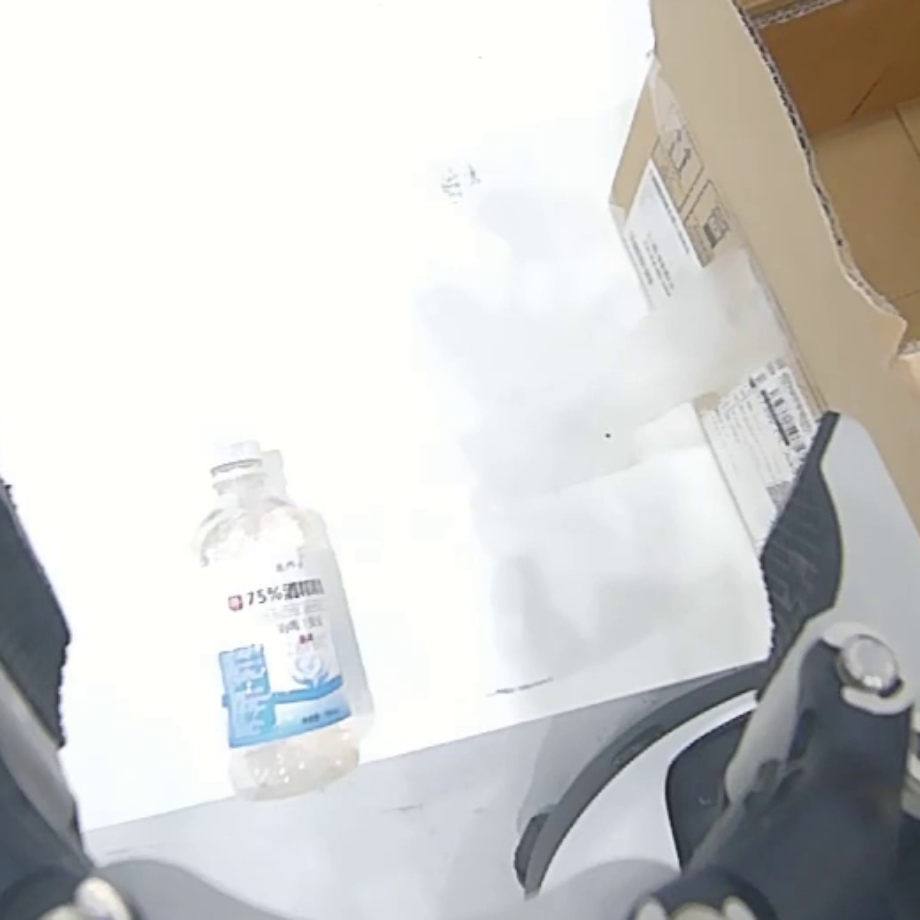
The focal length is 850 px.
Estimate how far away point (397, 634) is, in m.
0.443
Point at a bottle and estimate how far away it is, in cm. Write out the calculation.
Position in the image: (264, 556)
Opposite edges: (252, 444), (304, 790)
Size in the image = sqrt((304 - 252)**2 + (790 - 444)**2) = 350 px
Actual size ~ 17.7 cm
Depth = focal length * actual size / size in the image = 850 * 17.7 / 350 = 43.0 cm
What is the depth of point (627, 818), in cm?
70.3
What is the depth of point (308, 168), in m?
0.487
